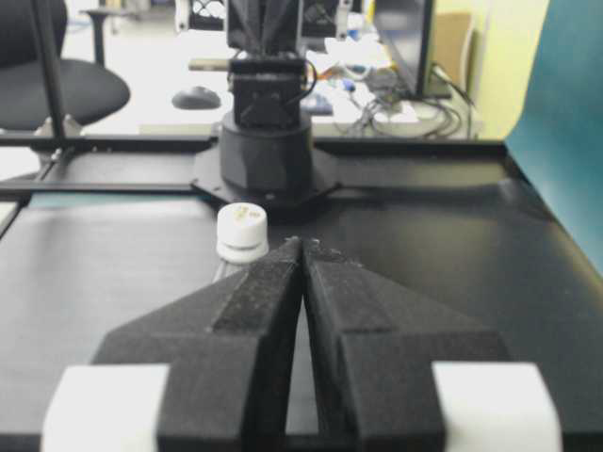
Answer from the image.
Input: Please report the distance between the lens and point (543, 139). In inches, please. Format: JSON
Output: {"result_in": 32.3}
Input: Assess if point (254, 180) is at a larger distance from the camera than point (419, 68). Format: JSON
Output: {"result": false}
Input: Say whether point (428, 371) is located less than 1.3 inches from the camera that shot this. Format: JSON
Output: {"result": false}
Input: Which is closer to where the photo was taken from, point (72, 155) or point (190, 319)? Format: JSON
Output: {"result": "point (190, 319)"}
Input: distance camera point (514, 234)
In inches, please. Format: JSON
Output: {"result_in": 29.0}
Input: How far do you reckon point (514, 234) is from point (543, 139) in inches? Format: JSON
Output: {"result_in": 6.5}
